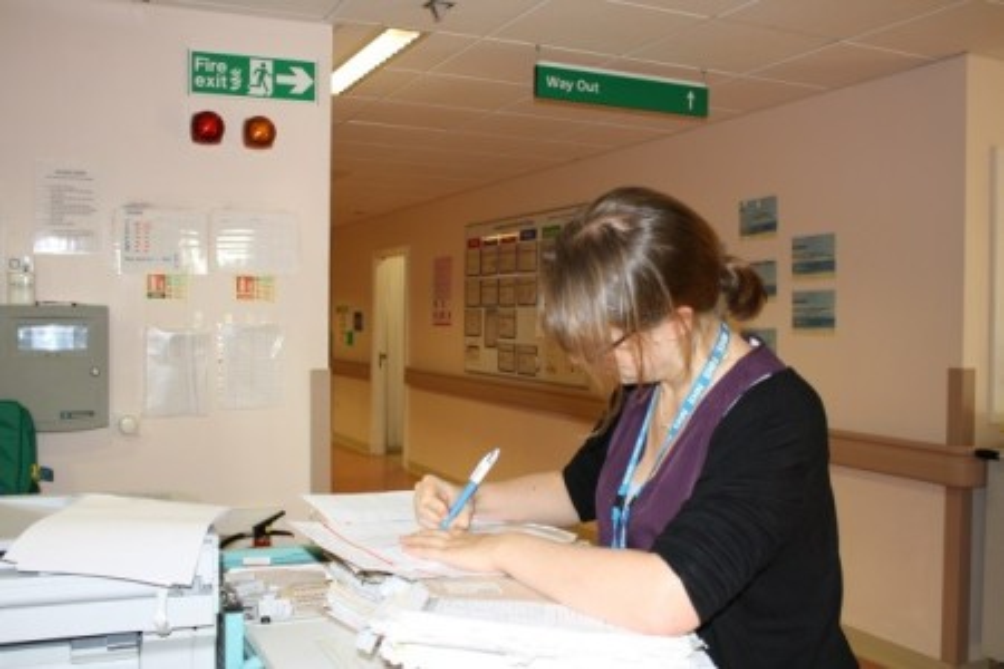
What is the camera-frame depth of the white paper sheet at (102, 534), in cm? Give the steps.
Opposite edges: (12, 540), (200, 559)
Physical size across the view ≈ 25.0 cm
Apparent size = √((200 - 12)² + (559 - 540)²) = 189 px
Focal length ≈ 860 px
Depth = focal length · physical size / apparent size = 860 · 25.0 / 189 = 113.8 cm
